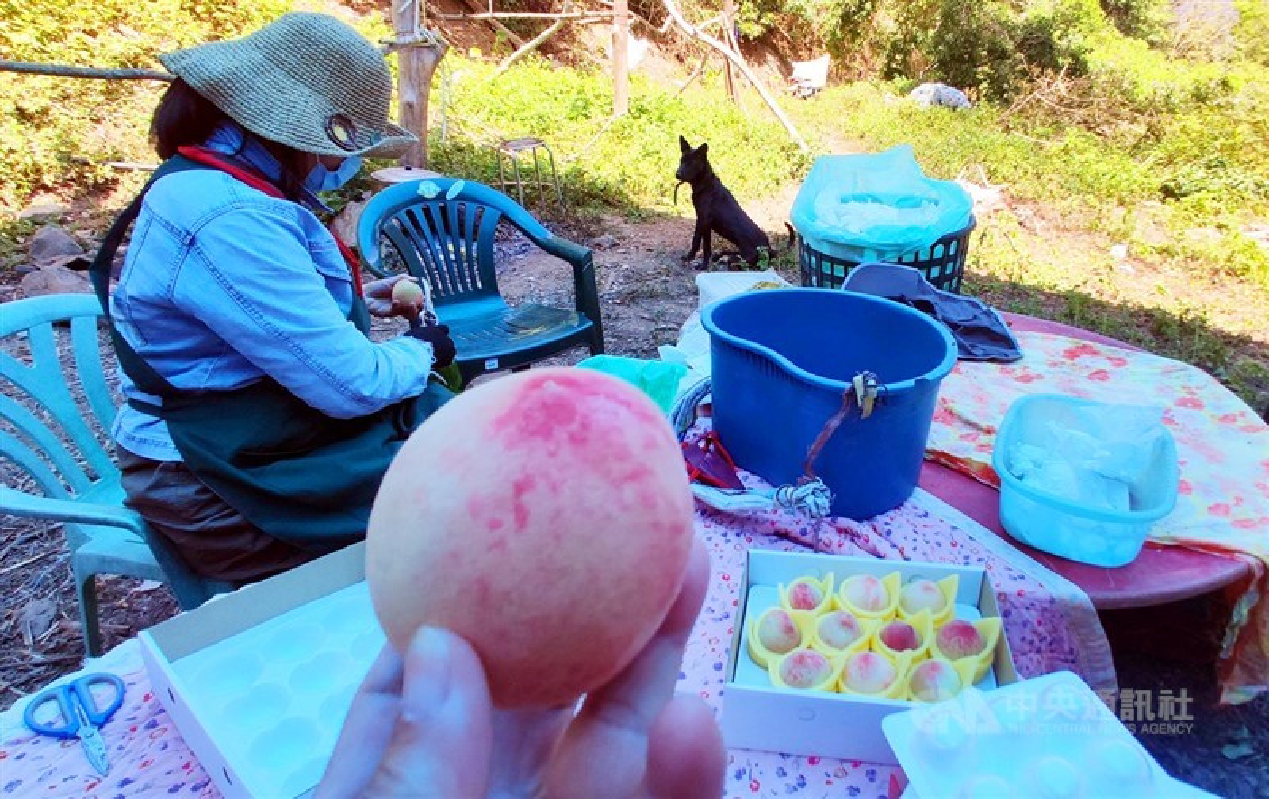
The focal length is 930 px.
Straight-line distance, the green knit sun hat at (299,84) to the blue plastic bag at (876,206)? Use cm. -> The distance is about 143.9 cm.
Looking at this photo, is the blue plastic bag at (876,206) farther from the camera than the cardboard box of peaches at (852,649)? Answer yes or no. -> Yes.
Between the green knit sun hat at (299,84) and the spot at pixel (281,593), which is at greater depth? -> That would be the green knit sun hat at (299,84).
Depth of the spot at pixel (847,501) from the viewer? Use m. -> I'd estimate 1.410 m.
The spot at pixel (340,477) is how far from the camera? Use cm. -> Approximately 143.4 cm.
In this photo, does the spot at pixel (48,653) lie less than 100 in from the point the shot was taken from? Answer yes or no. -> Yes.
